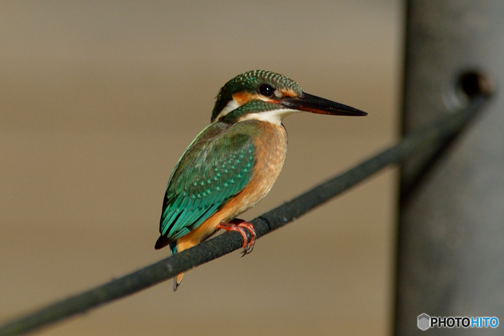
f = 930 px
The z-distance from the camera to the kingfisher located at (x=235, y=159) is 50.6 centimetres.
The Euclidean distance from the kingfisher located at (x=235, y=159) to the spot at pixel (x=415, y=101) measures 11.4 centimetres.
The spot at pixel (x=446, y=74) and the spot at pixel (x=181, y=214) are 16.8 centimetres apart.
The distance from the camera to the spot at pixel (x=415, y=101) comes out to 54.0 centimetres.
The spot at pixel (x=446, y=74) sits 52.2 centimetres from the camera.
